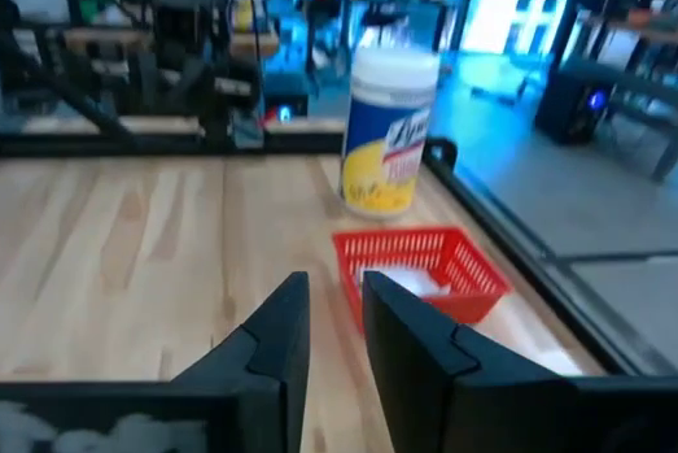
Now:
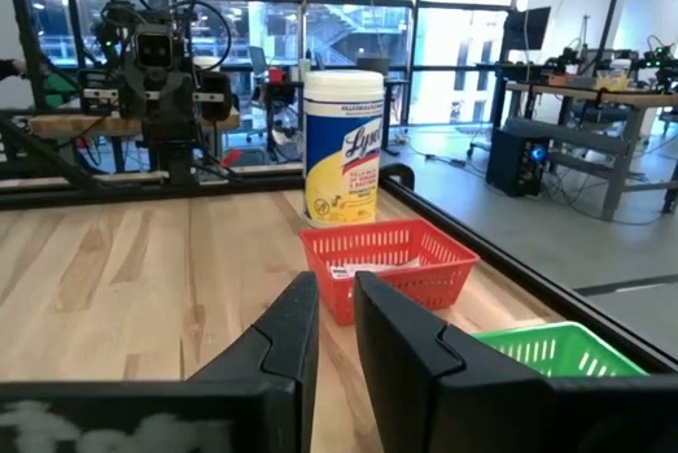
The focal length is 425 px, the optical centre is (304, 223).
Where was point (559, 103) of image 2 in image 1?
[633, 43]
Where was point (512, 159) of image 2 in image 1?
[567, 105]
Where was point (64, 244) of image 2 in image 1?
[103, 208]
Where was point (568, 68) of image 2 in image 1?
[654, 1]
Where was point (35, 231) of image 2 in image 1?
[76, 189]
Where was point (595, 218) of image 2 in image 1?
[645, 178]
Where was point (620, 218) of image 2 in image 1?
[672, 181]
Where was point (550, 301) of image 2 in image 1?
[576, 333]
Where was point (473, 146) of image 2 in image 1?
[526, 83]
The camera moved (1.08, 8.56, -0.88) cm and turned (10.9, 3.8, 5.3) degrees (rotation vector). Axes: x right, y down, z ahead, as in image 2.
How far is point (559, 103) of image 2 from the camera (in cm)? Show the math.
Match in image 1: (633, 43)
Lens distortion: small
Corrected for the turn = (633, 43) rotated by (-10.9, -3.8, -5.3) degrees = (559, 113)
Disparity in y = 113 − 103 = 10 px
Pixels from centre = 113 − 223 = -110 px
Depth = (focal length × move down − pixels from centre × move ahead) / disparity = (425 × 8.56 − (-110) × (-0.88)) / 10 = (3638 − 96.8) / 10 = 3541.2 / 10 = 354.1 cm
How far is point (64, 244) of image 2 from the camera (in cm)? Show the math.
Match in image 1: (103, 208)
Lens distortion: small
Corrected for the turn = (103, 208) rotated by (-10.9, -3.8, -5.3) degrees = (67, 311)
Disparity in y = 311 − 244 = 67 px
Pixels from centre = 311 − 223 = 88 px
Depth = (focal length × move down − pixels from centre × move ahead) / disparity = (425 × 8.56 − 88 × (-0.88)) / 67 = (3638 − (-77.44)) / 67 = 3715.44 / 67 = 55.5 cm
